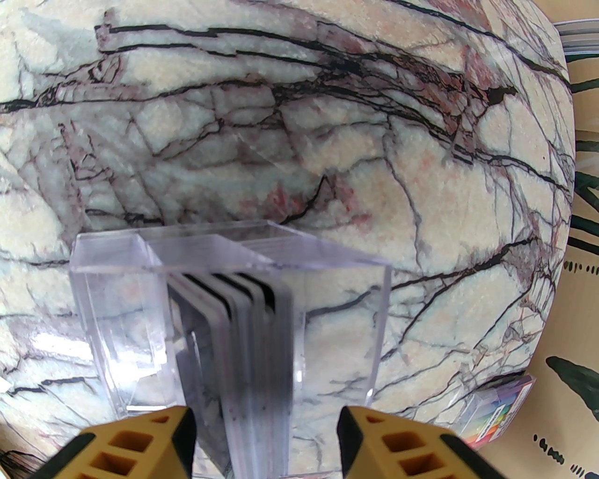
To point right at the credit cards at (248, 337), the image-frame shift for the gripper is up.
